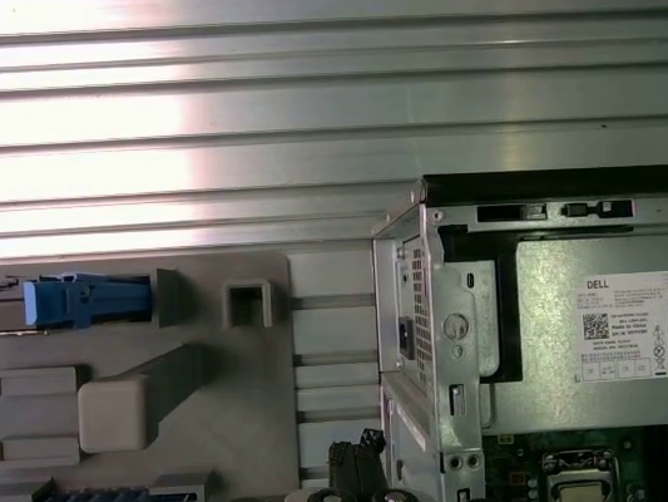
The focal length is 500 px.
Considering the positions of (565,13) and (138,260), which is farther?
(565,13)

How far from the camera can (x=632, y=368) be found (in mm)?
196

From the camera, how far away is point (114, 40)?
356mm

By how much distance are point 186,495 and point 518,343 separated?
240 millimetres

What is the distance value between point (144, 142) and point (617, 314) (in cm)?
31.0

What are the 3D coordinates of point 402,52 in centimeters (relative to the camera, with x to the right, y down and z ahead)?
(5.0, -14.4, 36.5)

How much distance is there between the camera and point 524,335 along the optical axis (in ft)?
0.637

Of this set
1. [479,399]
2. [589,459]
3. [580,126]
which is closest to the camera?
[479,399]

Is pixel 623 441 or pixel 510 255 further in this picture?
pixel 623 441

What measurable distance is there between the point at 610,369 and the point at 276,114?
265 mm

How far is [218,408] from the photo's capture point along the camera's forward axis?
337 millimetres

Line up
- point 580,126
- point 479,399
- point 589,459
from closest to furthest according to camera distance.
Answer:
point 479,399
point 589,459
point 580,126

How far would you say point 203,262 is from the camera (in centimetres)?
34.5

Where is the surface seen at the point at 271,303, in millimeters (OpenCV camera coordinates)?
(-39, 33, 310)

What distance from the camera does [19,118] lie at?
0.350 m

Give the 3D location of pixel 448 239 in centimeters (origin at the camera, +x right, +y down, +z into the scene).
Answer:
(4.3, -0.4, 18.7)

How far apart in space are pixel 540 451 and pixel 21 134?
0.423 meters

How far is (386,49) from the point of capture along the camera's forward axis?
1.194 ft

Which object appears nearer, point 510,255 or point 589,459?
point 510,255

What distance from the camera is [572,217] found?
19.0 cm

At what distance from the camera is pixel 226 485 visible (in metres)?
0.333

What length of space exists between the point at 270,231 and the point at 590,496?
28.2 centimetres

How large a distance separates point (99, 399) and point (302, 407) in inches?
6.70
